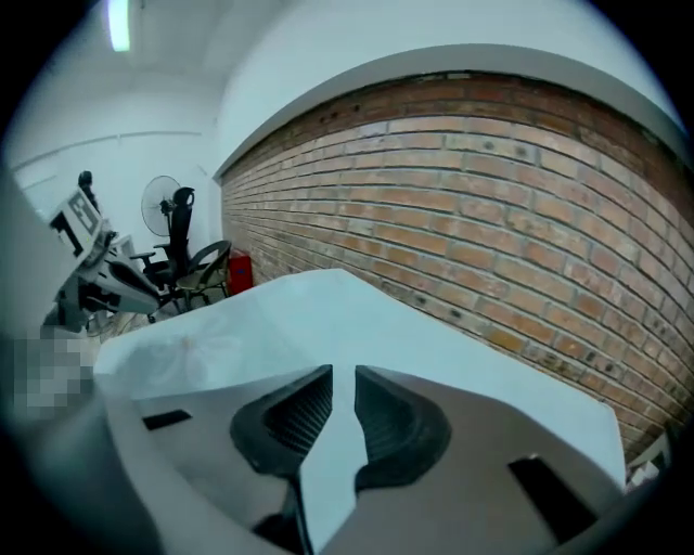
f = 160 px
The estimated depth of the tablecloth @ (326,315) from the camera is 0.326 m.
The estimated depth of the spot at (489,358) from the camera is 0.237 m.
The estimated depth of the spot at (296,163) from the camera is 0.698 m.
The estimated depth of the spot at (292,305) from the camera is 0.344 m.
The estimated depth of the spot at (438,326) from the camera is 0.327 m.
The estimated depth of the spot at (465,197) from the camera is 0.332 m.
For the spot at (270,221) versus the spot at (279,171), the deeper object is the spot at (270,221).
